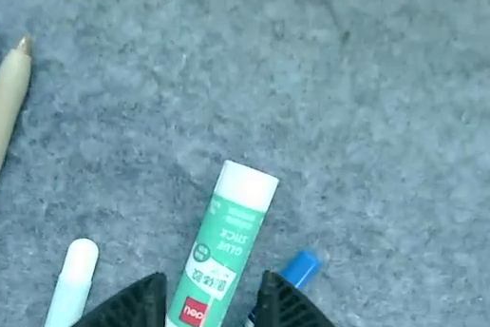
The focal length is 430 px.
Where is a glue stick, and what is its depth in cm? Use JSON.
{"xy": [219, 253], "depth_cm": 14.3}
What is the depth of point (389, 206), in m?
0.157
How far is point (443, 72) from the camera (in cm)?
15.2
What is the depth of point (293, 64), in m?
0.155
